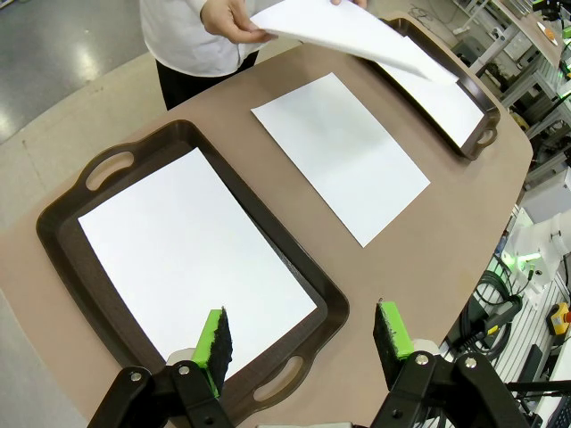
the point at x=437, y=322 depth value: 0.49 m
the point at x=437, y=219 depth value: 0.56 m
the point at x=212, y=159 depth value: 0.47 m
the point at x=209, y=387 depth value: 0.09 m
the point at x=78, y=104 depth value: 1.35 m
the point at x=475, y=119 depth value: 0.69 m
